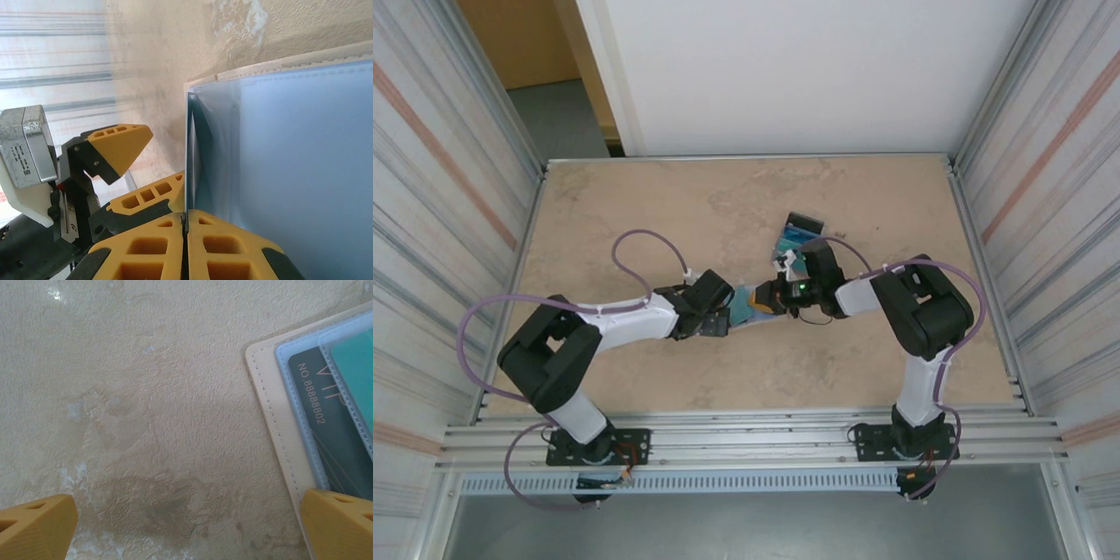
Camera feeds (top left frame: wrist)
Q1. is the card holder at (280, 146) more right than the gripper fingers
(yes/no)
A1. Yes.

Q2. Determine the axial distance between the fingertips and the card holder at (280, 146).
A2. 1.0 cm.

